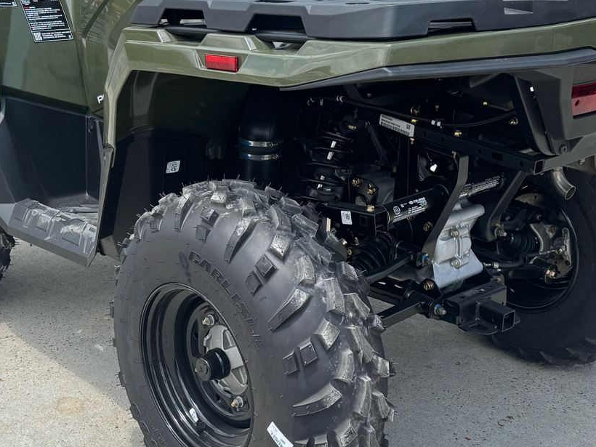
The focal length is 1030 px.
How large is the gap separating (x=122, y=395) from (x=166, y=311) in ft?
2.58

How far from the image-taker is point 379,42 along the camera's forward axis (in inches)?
80.3

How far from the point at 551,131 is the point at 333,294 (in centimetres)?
63

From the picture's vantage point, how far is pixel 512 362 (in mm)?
3555

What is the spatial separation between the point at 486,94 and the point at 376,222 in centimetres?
55

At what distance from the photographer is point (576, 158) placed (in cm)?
258

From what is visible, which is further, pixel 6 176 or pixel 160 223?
pixel 6 176

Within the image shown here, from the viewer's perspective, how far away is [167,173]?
10.1 feet

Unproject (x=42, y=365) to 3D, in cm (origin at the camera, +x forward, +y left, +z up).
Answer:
(351, 87, -48)

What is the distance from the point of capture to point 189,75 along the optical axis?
2465mm

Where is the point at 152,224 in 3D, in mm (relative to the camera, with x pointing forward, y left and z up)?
(2540, 359, -1)

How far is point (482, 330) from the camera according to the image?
9.84ft

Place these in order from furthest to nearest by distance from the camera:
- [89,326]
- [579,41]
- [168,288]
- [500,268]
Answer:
[89,326]
[500,268]
[168,288]
[579,41]

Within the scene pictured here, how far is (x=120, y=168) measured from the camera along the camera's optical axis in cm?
291

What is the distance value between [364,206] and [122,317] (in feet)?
2.34

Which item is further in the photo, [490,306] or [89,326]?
[89,326]

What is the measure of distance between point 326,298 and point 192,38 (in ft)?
2.32

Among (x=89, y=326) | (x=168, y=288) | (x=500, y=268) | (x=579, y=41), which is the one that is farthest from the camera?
(x=89, y=326)

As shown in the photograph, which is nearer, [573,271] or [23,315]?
[573,271]

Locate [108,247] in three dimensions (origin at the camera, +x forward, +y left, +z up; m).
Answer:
(3.13, 0.58, -0.07)

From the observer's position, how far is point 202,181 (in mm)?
2893

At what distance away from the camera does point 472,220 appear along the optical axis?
281 centimetres

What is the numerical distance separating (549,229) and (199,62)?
4.55ft
